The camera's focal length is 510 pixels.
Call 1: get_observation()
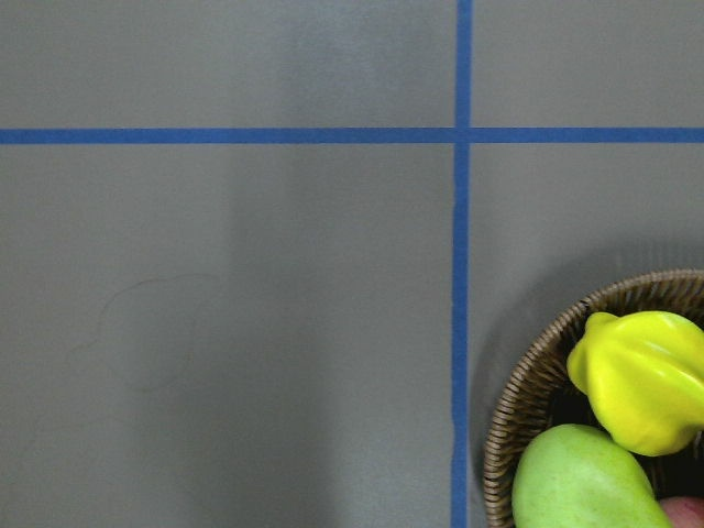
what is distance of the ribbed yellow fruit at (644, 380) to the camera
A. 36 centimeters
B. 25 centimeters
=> B
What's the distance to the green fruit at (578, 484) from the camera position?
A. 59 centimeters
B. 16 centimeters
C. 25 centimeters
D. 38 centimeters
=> C
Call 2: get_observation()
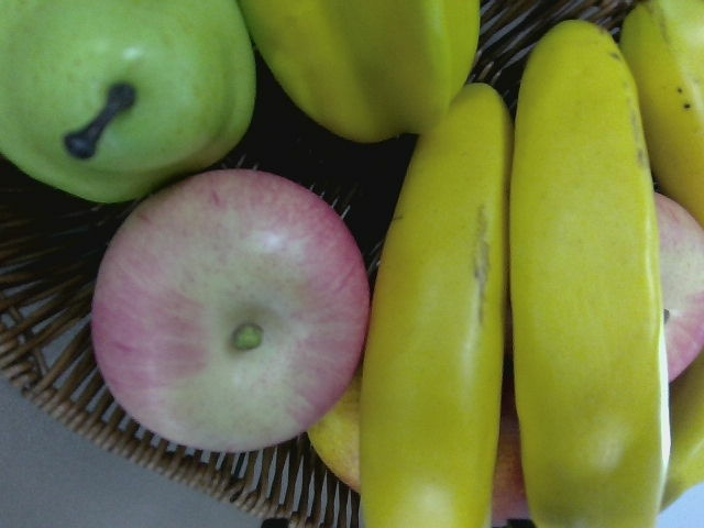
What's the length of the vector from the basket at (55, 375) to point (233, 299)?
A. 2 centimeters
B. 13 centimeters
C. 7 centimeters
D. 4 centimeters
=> C
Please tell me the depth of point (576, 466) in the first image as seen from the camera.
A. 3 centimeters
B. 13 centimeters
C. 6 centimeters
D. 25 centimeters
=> D
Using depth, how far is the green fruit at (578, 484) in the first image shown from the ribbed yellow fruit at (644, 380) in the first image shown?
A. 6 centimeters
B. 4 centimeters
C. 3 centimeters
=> A
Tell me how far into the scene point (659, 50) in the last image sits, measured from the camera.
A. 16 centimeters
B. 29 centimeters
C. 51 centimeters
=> A
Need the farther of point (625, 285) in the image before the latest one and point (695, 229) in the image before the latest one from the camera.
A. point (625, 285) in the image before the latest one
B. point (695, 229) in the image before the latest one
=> B
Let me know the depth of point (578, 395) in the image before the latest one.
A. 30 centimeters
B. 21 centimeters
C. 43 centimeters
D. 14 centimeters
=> A
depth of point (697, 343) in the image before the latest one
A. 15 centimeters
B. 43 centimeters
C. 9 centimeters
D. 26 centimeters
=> D
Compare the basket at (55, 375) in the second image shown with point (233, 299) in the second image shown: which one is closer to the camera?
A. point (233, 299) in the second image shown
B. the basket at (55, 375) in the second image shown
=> A
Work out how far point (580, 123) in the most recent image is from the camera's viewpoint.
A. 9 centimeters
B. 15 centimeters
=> B
